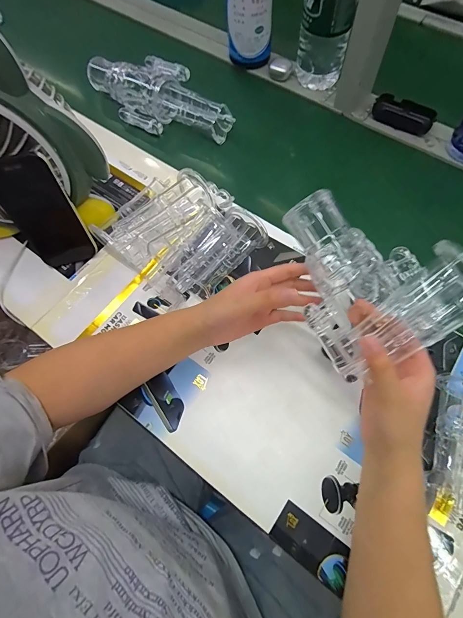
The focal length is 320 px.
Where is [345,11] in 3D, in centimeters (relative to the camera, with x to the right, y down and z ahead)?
(18.7, -48.2, 50.6)

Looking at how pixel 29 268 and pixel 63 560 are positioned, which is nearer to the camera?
pixel 63 560

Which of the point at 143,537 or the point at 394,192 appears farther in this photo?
the point at 394,192

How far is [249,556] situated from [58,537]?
30.6 cm

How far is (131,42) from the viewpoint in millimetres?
889

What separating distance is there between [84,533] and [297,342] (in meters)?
0.290

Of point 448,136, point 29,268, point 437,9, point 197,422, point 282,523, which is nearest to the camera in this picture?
point 282,523

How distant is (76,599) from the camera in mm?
236

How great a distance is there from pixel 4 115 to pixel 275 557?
649 mm

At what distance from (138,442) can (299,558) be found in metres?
0.283

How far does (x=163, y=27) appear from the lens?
857 millimetres

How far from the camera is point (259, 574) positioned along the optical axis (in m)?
0.437

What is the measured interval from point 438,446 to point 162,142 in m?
0.646

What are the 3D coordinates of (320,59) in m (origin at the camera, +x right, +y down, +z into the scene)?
(0.181, -0.501, 0.629)

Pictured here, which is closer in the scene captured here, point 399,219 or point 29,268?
point 29,268

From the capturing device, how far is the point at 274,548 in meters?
0.458

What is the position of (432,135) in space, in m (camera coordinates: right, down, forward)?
(0.368, -0.317, 0.559)

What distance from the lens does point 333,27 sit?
1.709ft

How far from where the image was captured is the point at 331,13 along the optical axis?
0.504 meters

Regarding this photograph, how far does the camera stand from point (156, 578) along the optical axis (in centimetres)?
27.4

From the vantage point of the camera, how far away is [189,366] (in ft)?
1.375

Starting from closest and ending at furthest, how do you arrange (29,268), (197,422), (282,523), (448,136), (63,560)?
(63,560), (282,523), (197,422), (29,268), (448,136)

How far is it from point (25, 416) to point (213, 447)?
20.2 cm
